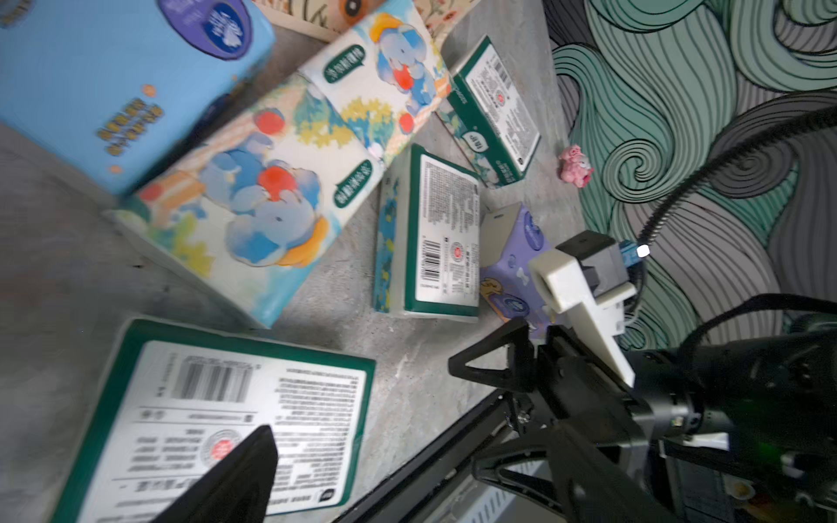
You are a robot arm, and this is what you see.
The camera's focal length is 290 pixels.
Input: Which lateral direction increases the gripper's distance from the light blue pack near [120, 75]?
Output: Right.
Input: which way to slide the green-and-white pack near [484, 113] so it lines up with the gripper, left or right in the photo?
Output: Left.
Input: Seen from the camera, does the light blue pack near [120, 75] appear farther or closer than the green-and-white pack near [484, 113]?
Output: Closer.
